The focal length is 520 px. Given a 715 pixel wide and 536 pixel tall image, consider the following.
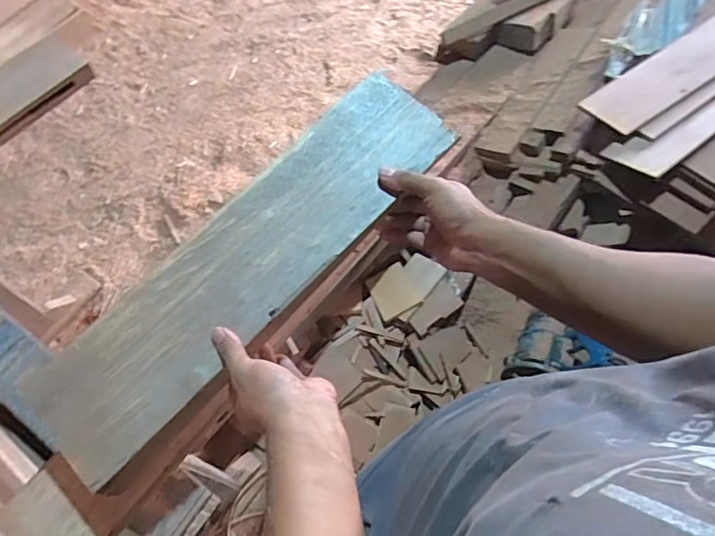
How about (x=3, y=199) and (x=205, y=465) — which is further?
(x=3, y=199)

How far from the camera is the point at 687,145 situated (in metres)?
1.088

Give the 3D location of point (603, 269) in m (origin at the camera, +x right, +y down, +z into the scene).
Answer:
(0.220, 0.001, 0.484)

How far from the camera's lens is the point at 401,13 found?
199.0 cm

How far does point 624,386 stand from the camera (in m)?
0.340

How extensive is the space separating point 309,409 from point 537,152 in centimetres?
106.0

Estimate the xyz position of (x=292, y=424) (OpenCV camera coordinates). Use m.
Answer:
(-0.054, 0.128, 0.425)

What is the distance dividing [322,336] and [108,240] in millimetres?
779

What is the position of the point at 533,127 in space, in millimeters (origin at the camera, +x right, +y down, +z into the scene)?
(426, -343, 1301)

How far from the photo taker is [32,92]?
84.0cm

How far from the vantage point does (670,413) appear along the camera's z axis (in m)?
0.283

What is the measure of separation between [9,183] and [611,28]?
1831 millimetres

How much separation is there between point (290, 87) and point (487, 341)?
1158 mm

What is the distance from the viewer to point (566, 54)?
1327 mm

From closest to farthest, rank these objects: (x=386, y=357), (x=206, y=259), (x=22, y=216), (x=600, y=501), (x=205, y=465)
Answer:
(x=600, y=501) < (x=206, y=259) < (x=205, y=465) < (x=386, y=357) < (x=22, y=216)

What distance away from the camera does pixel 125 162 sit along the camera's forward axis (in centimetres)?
171.5

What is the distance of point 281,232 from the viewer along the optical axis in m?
0.566

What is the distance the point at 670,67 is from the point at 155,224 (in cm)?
141.0

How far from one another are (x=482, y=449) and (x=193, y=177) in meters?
1.565

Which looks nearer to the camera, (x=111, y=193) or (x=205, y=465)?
(x=205, y=465)

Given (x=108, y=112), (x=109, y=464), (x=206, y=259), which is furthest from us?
(x=108, y=112)

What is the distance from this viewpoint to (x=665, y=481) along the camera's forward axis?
198mm

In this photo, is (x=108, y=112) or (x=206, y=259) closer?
(x=206, y=259)
